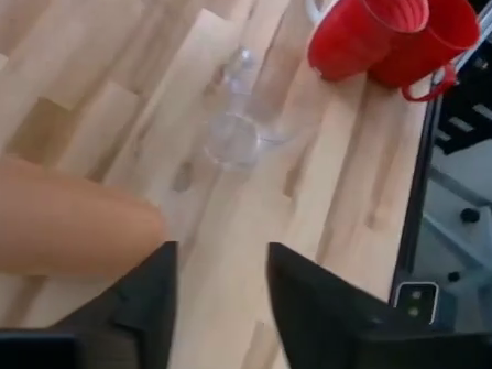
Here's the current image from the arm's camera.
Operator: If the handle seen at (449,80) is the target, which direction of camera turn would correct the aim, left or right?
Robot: Right.
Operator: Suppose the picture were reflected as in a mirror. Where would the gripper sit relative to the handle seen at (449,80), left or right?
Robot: Right.
